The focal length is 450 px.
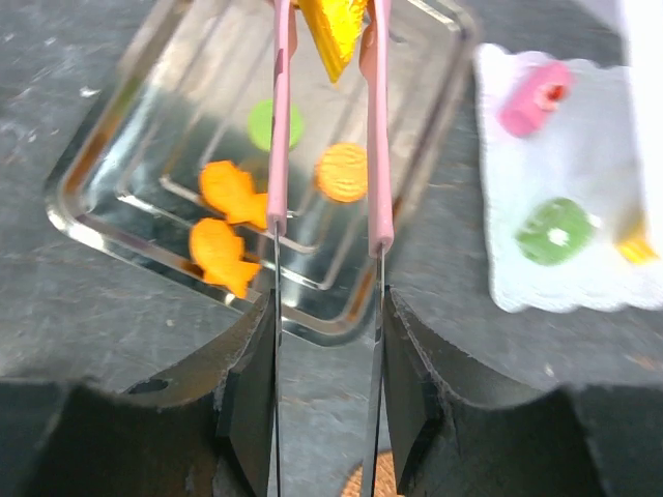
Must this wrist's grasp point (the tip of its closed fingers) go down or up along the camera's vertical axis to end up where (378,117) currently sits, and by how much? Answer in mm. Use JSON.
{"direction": "up", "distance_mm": 62}

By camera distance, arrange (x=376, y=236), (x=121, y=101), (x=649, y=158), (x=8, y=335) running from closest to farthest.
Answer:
(x=376, y=236) → (x=649, y=158) → (x=8, y=335) → (x=121, y=101)

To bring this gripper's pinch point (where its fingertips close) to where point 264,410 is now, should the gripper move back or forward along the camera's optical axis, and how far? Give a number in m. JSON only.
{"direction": "back", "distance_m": 0.046}

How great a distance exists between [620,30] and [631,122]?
4.82 inches

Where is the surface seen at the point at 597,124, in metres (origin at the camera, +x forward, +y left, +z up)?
(0.447, -0.269, 0.125)

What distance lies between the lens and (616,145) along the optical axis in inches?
17.39

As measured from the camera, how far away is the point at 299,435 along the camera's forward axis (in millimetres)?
342

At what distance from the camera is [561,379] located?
0.41 metres

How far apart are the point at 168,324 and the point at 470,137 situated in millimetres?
310

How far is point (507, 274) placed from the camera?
0.39m

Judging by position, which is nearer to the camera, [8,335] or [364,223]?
[8,335]

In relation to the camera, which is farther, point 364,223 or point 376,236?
point 364,223

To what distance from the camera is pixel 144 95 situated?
345 mm

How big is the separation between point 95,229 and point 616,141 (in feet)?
1.57

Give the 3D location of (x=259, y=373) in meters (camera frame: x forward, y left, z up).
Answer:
(0.096, 0.015, -0.027)

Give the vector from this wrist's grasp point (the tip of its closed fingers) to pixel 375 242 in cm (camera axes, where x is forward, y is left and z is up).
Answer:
(-0.9, -1.4, 1.9)

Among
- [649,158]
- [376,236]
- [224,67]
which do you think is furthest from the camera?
[224,67]

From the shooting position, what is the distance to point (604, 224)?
1.438ft

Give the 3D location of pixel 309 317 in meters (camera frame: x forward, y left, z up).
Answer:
(0.355, 0.017, -0.054)

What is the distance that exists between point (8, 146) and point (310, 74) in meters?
0.23

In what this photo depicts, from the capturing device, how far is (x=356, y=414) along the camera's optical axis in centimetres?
35.5

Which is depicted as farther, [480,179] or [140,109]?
[480,179]

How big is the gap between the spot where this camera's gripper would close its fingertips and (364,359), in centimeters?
22.7

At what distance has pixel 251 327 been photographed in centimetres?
10.8

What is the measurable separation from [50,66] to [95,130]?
59 millimetres

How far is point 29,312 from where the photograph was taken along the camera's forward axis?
1.008 ft

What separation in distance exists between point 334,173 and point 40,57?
234mm
